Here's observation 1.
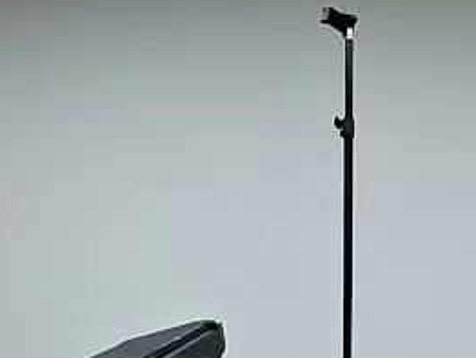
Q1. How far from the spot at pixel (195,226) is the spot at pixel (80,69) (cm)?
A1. 68cm

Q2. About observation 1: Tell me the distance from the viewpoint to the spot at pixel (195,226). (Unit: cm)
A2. 200cm

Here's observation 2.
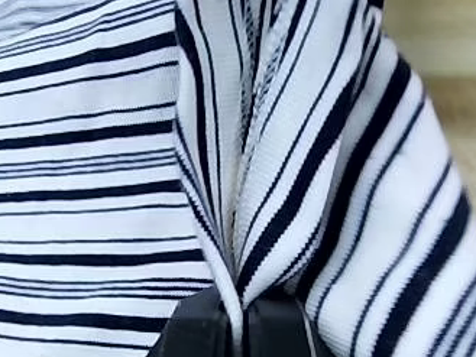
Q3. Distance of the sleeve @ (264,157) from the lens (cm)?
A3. 9cm

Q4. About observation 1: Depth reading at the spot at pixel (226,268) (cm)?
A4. 193cm

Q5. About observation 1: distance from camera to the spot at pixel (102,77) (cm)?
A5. 220cm

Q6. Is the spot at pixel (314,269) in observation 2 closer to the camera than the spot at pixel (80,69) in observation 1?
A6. yep

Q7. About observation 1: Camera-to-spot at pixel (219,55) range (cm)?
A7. 206cm

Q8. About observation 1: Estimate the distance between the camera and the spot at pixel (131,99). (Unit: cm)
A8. 215cm

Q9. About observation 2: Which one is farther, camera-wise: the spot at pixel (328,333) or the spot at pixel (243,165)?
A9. the spot at pixel (243,165)

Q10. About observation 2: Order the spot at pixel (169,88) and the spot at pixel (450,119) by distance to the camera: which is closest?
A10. the spot at pixel (450,119)

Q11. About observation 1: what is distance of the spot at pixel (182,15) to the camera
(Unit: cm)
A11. 213cm

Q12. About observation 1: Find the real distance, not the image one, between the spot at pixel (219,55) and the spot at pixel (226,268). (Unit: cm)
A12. 72cm

